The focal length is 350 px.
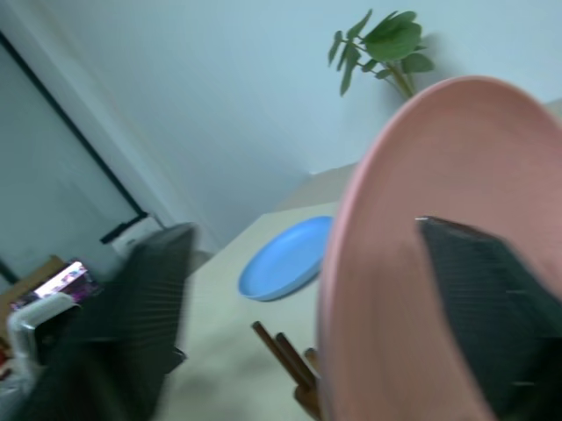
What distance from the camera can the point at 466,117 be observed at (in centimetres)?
14.0

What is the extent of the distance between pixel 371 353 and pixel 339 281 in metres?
0.03

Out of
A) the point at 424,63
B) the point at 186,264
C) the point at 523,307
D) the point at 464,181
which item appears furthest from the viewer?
the point at 424,63

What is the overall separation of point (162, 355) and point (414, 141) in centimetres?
10.5

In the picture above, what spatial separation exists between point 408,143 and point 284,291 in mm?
384

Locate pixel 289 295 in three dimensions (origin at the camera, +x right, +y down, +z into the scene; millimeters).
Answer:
(18, 119, 492)

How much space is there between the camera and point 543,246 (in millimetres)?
155

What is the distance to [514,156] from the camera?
0.15 metres

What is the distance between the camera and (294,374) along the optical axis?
0.27 m

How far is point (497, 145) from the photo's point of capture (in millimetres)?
149

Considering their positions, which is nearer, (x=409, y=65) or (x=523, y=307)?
(x=523, y=307)

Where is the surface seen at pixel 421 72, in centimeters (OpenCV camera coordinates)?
(25.0, -24.0, 59.1)

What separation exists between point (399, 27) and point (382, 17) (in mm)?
112

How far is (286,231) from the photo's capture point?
0.65m

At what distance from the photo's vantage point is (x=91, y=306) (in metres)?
0.06

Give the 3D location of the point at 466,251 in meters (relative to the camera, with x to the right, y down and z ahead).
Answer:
(0.044, 0.009, 0.079)

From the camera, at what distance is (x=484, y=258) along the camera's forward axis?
0.241ft

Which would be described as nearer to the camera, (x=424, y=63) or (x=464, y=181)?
(x=464, y=181)

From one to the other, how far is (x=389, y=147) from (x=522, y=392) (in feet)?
0.24

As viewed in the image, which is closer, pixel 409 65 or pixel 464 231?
pixel 464 231

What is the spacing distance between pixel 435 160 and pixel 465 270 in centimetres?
6.3

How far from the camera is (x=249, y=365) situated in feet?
1.32

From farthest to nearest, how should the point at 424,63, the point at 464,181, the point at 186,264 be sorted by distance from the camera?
the point at 424,63, the point at 464,181, the point at 186,264
